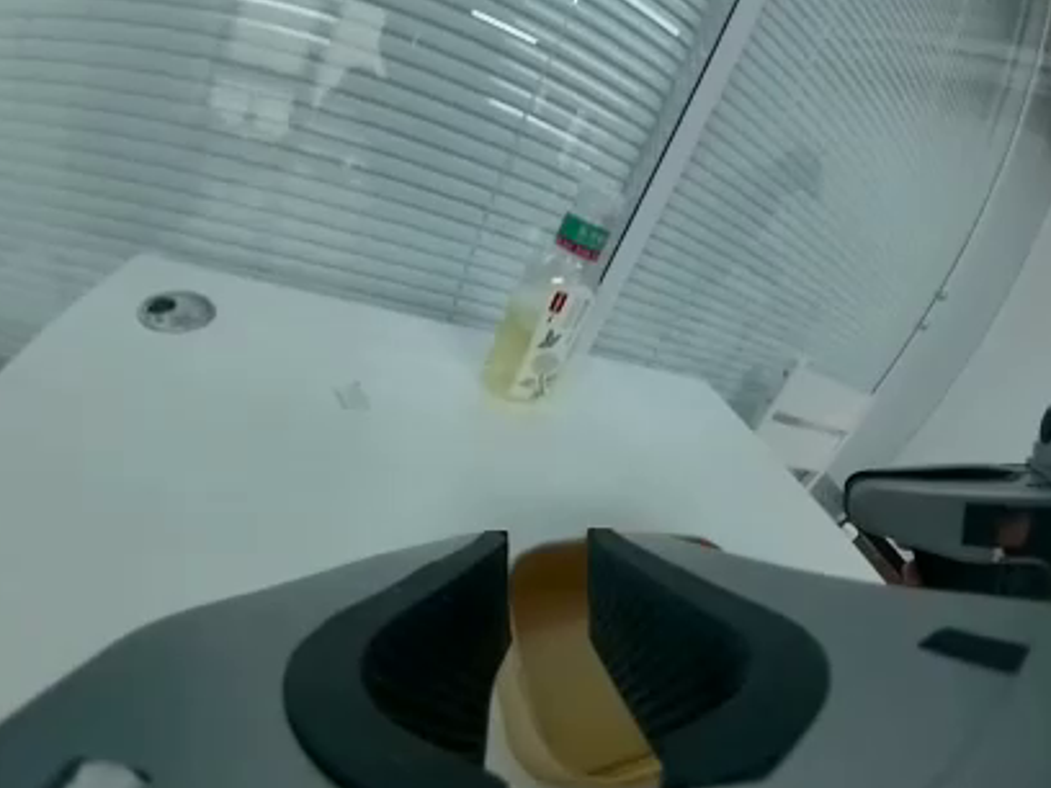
how long is the thing, the bottle
[cm] Digits only.
18.7
Test: the bottle width greater than 3 cm?
yes
